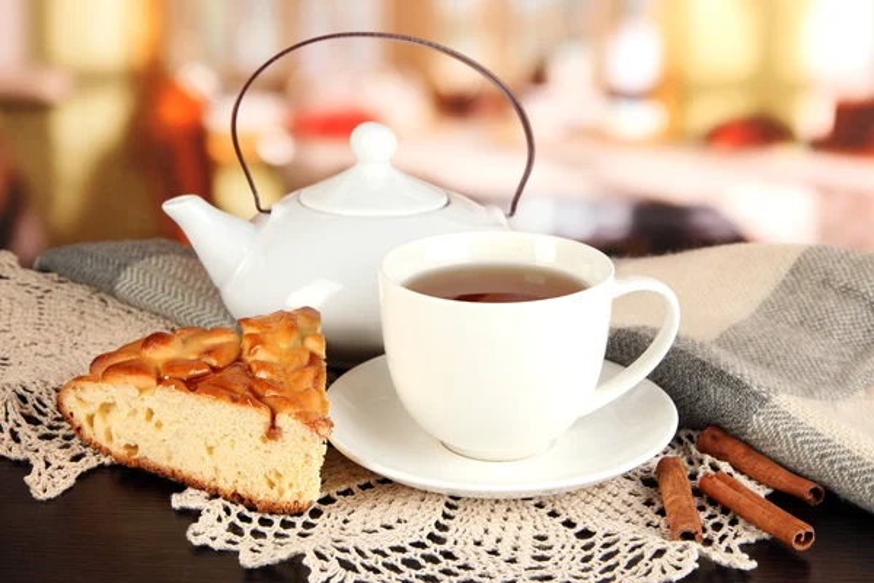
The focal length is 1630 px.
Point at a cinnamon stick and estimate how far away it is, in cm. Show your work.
Location: (758, 465)
Edge pixels: (701, 435), (822, 500)
Apparent span = √((822 − 701)² + (500 − 435)²) = 137 px
Physical span ≈ 5.9 cm
Depth = focal length × physical span ÷ apparent span = 1630 × 5.9 ÷ 137 = 70.2 cm
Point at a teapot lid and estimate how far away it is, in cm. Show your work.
Location: (373, 182)
Edge pixels: (305, 188), (445, 191)
Apparent span = √((445 − 305)² + (191 − 188)²) = 140 px
Physical span ≈ 6.8 cm
Depth = focal length × physical span ÷ apparent span = 1630 × 6.8 ÷ 140 = 79.2 cm
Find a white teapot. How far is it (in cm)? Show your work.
Location: (332, 233)
Edge pixels: (216, 286), (530, 137)
Apparent span = √((530 − 216)² + (286 − 137)²) = 348 px
Physical span ≈ 16.7 cm
Depth = focal length × physical span ÷ apparent span = 1630 × 16.7 ÷ 348 = 78.2 cm
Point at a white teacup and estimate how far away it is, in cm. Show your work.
Location: (506, 343)
Edge pixels: (386, 349), (675, 334)
Apparent span = √((675 − 386)² + (349 − 334)²) = 289 px
Physical span ≈ 11.7 cm
Depth = focal length × physical span ÷ apparent span = 1630 × 11.7 ÷ 289 = 66.0 cm
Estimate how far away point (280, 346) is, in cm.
70.3
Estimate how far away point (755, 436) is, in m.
0.708
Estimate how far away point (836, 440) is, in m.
0.689
